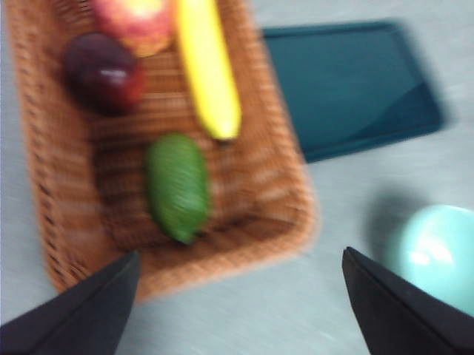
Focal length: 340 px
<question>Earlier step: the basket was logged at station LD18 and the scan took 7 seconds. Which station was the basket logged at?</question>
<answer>The basket was logged at station LD18.</answer>
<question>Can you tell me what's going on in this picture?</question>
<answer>A gripper with two black fingers is over a grey surface holding a brown woven basket of fruit-like items, a dark flat tray and a pale teal round object.</answer>
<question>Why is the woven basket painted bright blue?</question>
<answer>It isn't blue; it's brown.</answer>
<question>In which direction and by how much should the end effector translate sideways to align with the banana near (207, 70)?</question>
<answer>3.2 cm left</answer>
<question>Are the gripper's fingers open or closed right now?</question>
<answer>The gripper is open, with its two fingers spread apart.</answer>
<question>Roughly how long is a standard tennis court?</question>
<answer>About 23.8 metres</answer>
